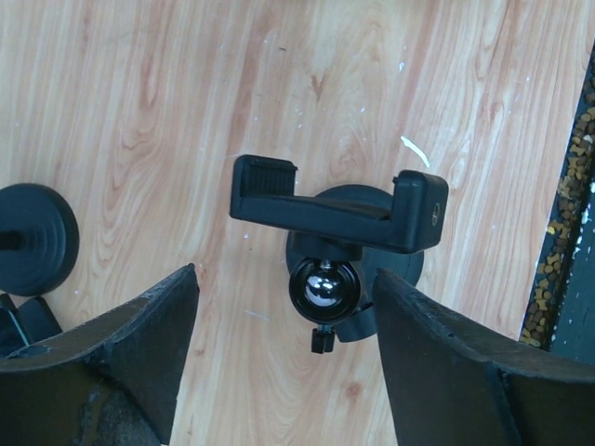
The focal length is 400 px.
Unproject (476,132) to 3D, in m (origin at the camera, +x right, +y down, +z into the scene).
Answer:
(0.143, -0.073, 0.325)

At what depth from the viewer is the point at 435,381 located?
0.087 m

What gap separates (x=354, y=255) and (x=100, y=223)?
1.022 ft

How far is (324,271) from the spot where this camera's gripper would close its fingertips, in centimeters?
2.0

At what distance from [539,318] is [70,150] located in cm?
45.3

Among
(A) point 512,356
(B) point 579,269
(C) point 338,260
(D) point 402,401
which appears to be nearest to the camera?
(A) point 512,356

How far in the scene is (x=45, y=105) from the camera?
1.298 feet

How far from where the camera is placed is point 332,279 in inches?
6.39

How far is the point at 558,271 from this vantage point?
33.0cm

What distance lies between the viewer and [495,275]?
0.323m

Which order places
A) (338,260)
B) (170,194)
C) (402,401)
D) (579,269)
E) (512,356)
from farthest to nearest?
1. (170,194)
2. (579,269)
3. (338,260)
4. (402,401)
5. (512,356)

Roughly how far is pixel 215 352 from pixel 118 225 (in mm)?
152

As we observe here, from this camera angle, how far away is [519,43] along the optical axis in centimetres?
31.9

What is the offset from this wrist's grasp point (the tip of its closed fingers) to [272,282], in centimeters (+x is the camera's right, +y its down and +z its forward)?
(-1.7, 3.4, 20.6)

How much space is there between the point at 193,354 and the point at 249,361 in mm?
54

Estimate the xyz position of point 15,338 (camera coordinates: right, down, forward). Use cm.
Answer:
(-23.8, 9.7, 32.9)

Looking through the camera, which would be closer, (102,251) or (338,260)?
(338,260)

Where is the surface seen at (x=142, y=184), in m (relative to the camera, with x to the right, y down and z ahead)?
(-0.147, -0.036, 0.377)

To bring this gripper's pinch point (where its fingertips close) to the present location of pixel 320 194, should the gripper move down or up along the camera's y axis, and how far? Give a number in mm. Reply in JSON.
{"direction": "up", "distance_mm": 43}

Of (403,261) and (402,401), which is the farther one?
(403,261)

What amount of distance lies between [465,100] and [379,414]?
0.270 meters

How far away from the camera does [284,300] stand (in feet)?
1.157

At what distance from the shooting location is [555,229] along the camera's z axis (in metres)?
0.331

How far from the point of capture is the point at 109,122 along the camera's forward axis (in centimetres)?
38.3

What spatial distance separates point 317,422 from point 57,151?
0.358 meters

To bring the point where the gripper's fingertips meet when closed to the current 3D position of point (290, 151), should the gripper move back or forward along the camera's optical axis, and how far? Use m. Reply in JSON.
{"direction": "forward", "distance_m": 0.203}
